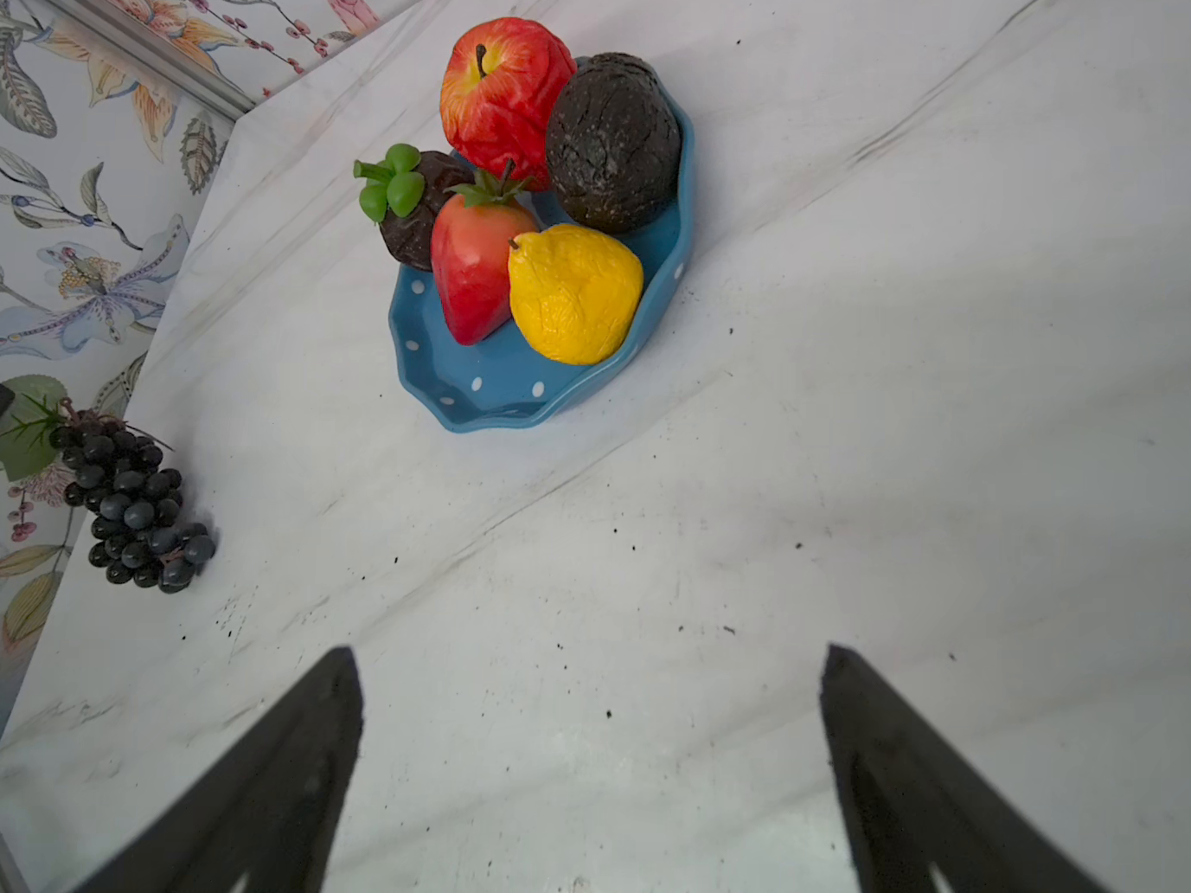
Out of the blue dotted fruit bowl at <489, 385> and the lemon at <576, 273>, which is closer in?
The lemon, it seems.
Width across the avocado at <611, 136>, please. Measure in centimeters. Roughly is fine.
Around 6 cm across.
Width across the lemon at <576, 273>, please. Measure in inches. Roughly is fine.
I'd put it at 2 in.
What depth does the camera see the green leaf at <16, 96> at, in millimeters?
Approximately 608 mm.
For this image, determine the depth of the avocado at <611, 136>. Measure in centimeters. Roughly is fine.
Roughly 23 cm.
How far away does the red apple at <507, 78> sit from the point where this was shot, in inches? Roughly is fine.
10 in or so.
